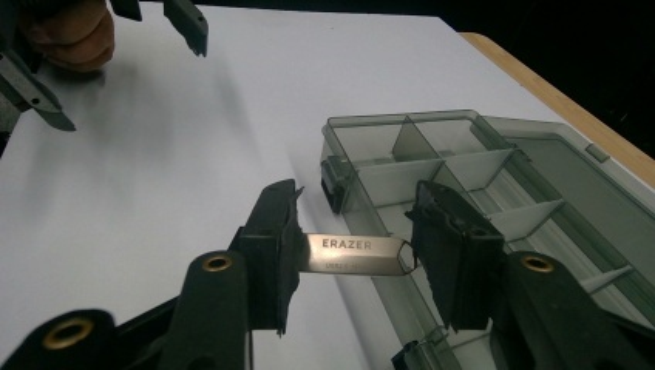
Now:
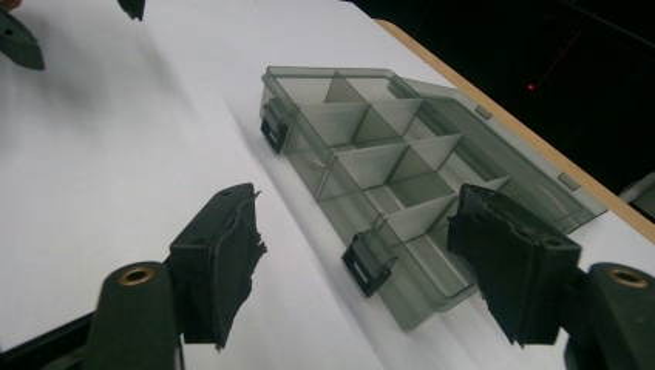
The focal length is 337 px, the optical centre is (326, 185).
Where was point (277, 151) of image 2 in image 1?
[333, 212]
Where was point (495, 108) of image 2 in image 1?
[614, 141]
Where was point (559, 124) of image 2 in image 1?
out of view
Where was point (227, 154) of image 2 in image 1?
hidden
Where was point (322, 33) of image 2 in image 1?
[400, 57]
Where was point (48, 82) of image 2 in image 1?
[128, 134]
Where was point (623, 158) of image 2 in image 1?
out of view
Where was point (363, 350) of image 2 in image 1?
out of view
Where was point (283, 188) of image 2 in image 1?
hidden
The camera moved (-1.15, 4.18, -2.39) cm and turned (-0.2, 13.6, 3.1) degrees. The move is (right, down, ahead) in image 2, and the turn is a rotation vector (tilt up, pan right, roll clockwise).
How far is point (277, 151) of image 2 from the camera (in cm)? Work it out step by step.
Same point in image 1: (333, 212)
Lens distortion: small
Without the rotation = (333, 212) rotated by (0.2, -13.6, -3.1) degrees = (253, 213)
Parallax in y = 213 - 151 = 62 px
Pixels from centre = 213 - 185 = 28 px
Depth = (focal length * move down - pixels from centre * move ahead) / parallax = (337 * 4.18 - 28 * (-2.39)) / 62 = (1408.66 - (-66.92)) / 62 = 1475.58 / 62 = 23.8 cm
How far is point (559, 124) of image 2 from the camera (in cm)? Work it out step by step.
Same point in image 1: out of view, so can't triangulate
Estimated depth ≈ 149.1 cm
